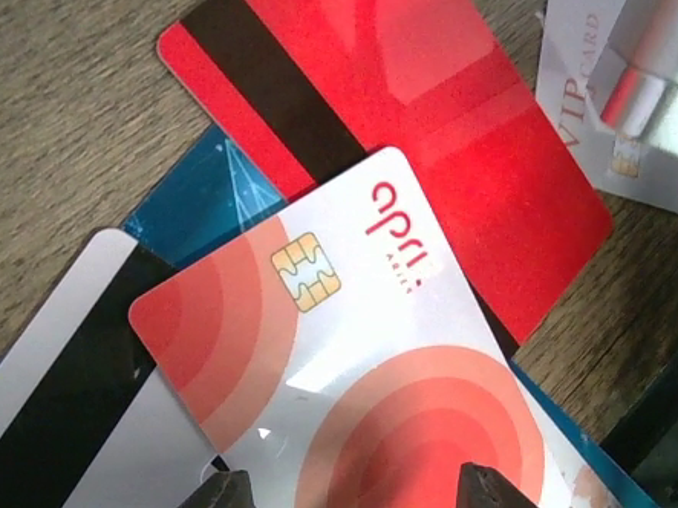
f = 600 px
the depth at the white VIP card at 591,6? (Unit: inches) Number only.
5.1
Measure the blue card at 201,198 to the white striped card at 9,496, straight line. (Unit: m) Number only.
0.051
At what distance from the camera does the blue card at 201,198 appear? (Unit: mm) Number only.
96
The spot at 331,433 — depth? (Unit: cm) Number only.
10.3
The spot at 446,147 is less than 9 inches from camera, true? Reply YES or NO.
YES
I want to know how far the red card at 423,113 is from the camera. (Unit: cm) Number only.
11.2
